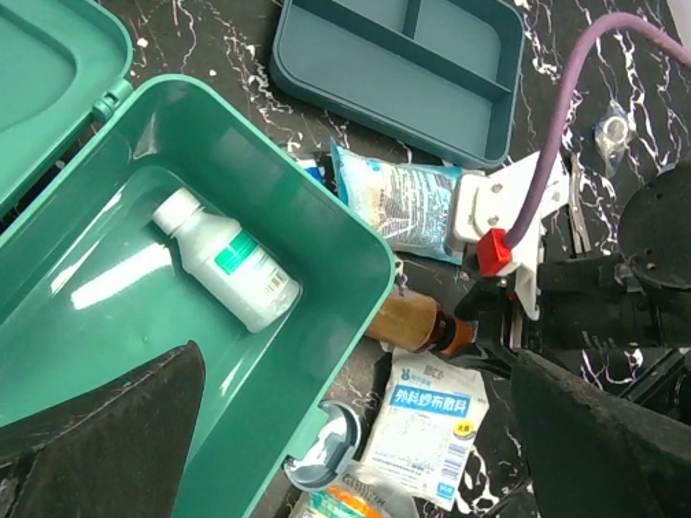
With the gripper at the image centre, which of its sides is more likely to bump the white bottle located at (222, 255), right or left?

left

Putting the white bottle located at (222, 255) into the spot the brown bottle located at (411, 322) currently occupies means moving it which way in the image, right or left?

right

